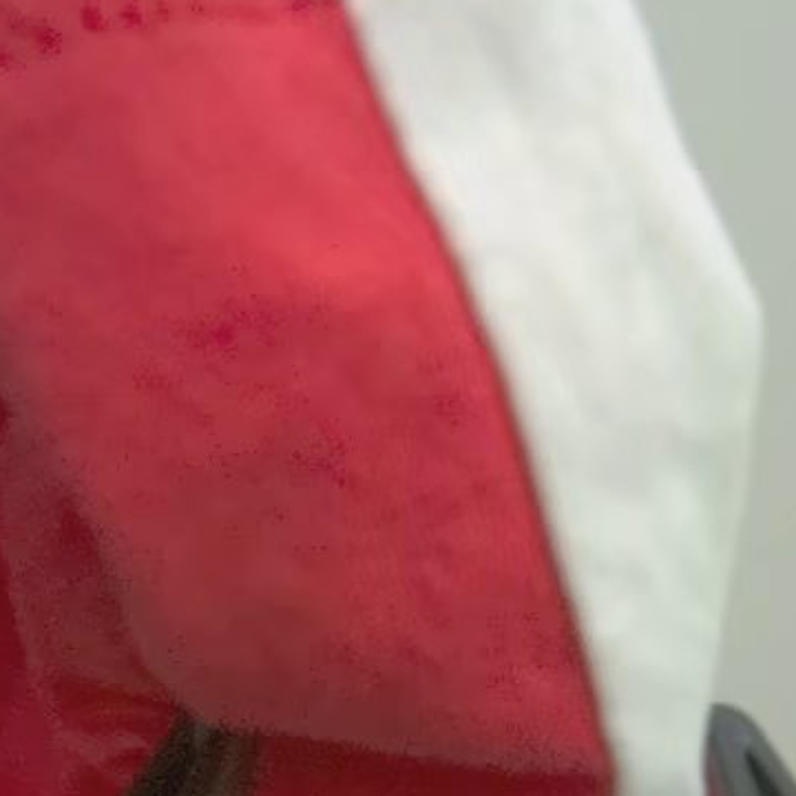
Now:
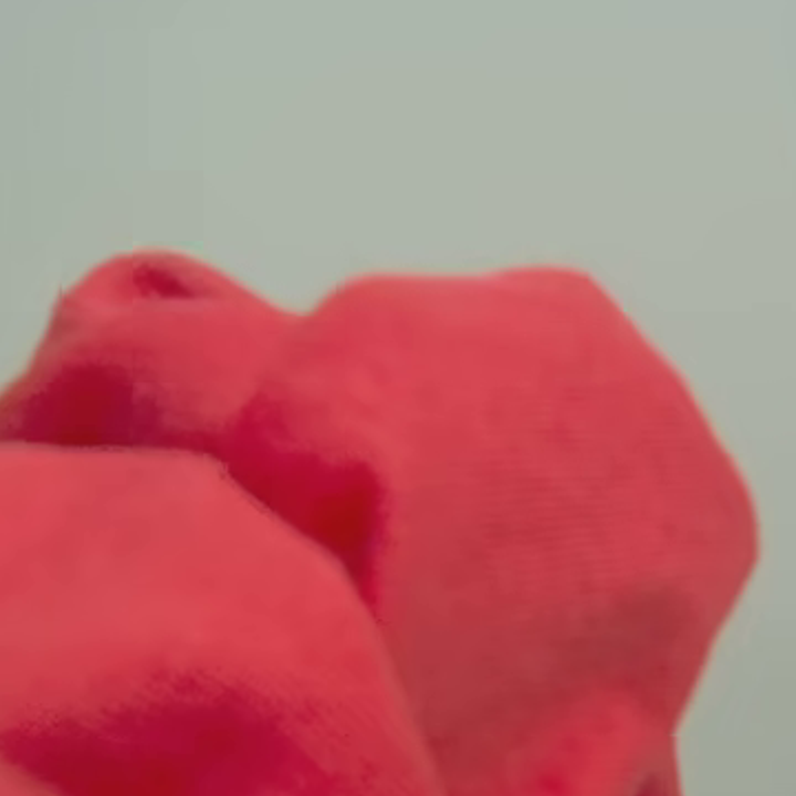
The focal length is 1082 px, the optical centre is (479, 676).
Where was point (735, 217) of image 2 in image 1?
out of view
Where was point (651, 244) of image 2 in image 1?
out of view
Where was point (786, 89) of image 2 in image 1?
out of view
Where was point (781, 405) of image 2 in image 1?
out of view
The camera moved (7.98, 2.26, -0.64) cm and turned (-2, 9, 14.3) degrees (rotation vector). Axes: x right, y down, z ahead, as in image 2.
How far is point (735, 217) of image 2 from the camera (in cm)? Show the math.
Same point in image 1: out of view, so can't triangulate
Estimated depth ≈ 54.0 cm
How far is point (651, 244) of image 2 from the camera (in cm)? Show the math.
Same point in image 1: out of view, so can't triangulate
Estimated depth ≈ 55.5 cm
